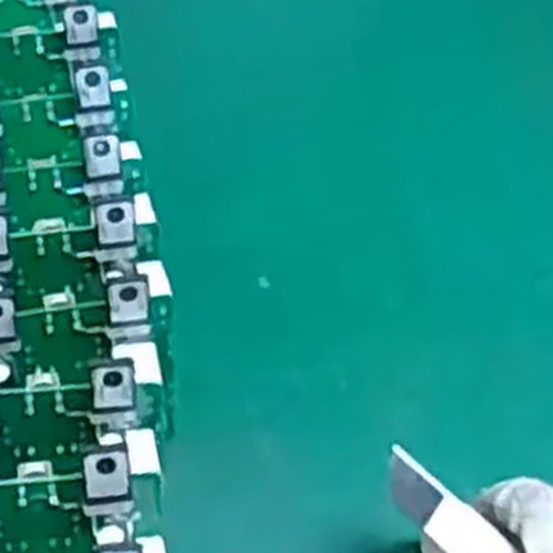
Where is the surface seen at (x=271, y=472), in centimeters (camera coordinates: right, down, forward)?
(-0.2, 7.9, 47.5)

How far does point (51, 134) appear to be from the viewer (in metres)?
0.48

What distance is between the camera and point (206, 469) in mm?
468

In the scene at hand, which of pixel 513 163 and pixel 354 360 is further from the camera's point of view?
pixel 513 163

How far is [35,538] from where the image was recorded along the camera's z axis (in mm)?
387

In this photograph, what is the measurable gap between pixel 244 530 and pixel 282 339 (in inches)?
3.72

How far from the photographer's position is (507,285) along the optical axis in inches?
21.90

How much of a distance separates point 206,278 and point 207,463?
3.68 inches

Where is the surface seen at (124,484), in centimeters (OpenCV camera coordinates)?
(-4.9, 6.8, 37.4)

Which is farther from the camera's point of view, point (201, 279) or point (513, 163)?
point (513, 163)

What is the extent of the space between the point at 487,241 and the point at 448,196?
0.106ft

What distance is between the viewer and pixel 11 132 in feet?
1.58

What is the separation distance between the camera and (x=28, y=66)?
1.627 ft

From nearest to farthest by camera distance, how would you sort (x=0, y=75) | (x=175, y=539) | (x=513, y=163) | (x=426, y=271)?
(x=175, y=539) < (x=0, y=75) < (x=426, y=271) < (x=513, y=163)

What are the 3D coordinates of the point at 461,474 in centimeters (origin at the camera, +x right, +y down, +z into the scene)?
(7.5, 8.0, 48.3)

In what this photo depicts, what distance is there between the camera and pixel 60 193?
45.9 cm

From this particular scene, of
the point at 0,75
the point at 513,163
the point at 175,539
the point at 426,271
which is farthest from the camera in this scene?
the point at 513,163

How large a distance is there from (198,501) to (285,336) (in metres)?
0.09

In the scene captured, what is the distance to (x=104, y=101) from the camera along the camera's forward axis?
48.0 cm

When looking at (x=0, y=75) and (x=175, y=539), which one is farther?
(x=0, y=75)

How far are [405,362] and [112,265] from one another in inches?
5.86

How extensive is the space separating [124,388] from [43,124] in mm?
146

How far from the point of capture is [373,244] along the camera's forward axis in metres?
0.56
